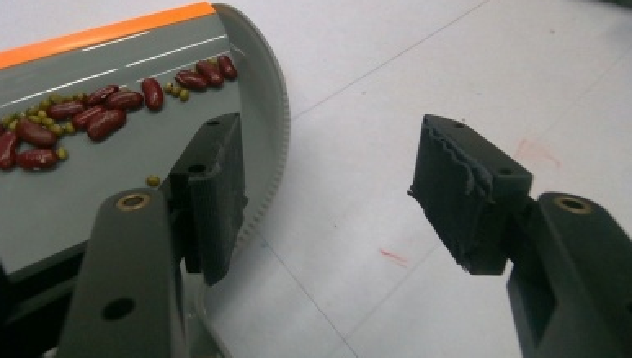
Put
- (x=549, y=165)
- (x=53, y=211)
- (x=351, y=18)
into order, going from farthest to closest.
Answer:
1. (x=351, y=18)
2. (x=549, y=165)
3. (x=53, y=211)

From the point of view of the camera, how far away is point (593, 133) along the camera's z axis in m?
0.217

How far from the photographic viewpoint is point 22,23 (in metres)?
0.173

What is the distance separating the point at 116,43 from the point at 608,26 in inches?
13.31

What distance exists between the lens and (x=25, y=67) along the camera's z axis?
0.164 m

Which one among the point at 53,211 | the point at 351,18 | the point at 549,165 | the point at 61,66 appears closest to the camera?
the point at 53,211

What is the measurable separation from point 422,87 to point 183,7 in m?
0.140

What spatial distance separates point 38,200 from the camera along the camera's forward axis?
14.1 centimetres

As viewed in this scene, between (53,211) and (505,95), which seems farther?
(505,95)

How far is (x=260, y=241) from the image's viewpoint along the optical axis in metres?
0.152

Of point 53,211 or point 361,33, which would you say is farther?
point 361,33

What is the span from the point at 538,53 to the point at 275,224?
8.52 inches

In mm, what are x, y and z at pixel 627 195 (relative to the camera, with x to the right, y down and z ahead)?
(174, 9, 200)

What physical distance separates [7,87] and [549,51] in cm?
31.7

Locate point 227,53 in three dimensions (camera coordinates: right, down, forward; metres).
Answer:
(-0.048, -0.068, 0.190)

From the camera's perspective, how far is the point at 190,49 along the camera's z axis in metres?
0.185

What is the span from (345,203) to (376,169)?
0.084 feet

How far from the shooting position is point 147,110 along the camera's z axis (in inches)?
6.63

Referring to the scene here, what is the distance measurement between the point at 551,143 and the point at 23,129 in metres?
0.270

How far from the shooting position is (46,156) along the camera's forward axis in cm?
14.6

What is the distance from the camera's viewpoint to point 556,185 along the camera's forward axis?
0.636 feet

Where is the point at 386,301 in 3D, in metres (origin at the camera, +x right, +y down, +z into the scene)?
(0.029, 0.051, 0.150)

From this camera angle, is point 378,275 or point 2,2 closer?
point 378,275
